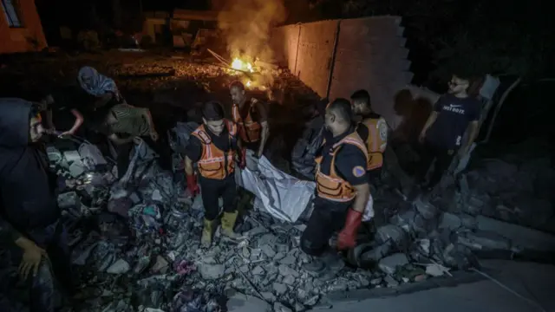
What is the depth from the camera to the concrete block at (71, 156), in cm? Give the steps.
Edges: (63, 157), (80, 156)
Physical size parallel to the image plane ≈ 28.1 cm
Apparent size = √((80 − 63)² + (157 − 156)²) = 17 px
Focal length ≈ 300 px
Depth = focal length × physical size / apparent size = 300 × 28.1 / 17 = 495.9 cm
